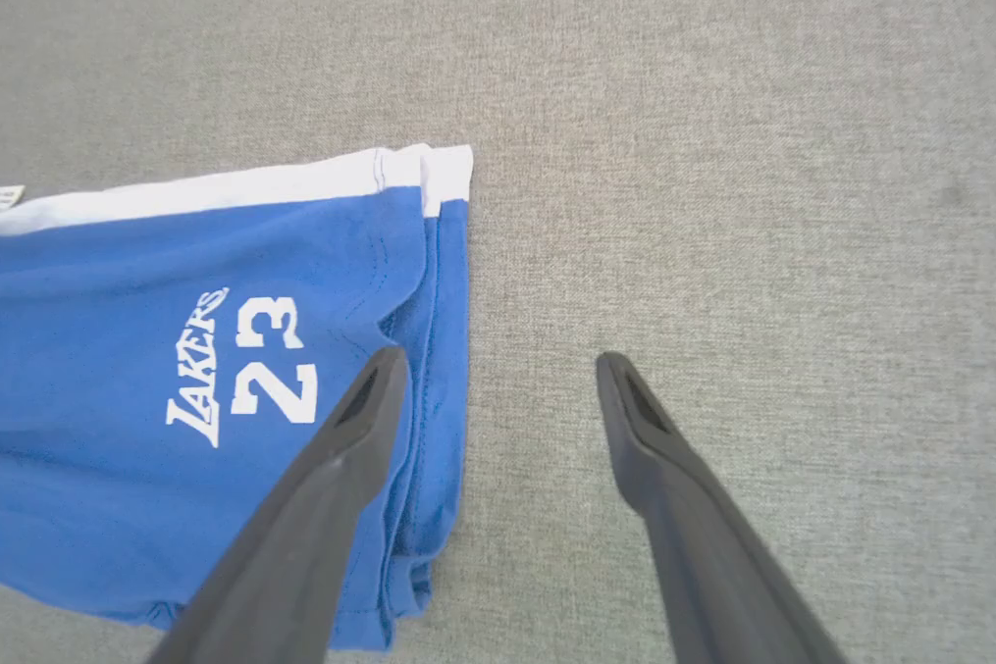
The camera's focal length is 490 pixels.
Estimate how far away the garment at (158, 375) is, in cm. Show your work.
Actual size ≈ 15.6 cm
Opposite edges: (152, 623), (163, 183)
Size in the image = √((163 - 152)² + (623 - 183)²) = 440 px
Depth = focal length × actual size / size in the image = 490 × 15.6 / 440 = 17.4 cm
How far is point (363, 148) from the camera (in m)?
0.18
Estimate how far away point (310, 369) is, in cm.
15.8
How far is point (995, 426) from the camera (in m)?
0.13
